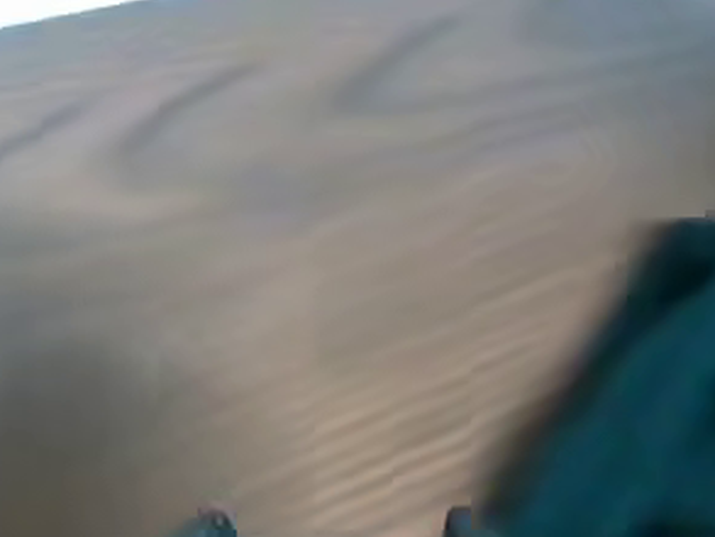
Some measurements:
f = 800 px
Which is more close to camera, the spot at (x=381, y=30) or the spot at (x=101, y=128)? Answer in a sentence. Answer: The closer one is the spot at (x=101, y=128).
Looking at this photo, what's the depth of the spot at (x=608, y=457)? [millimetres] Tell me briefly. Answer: 282 millimetres, roughly.
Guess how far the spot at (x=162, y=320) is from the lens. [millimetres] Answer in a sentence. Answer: I'd say 284 millimetres.
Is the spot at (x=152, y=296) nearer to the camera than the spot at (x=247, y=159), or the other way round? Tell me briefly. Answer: The spot at (x=152, y=296), by the look of it.
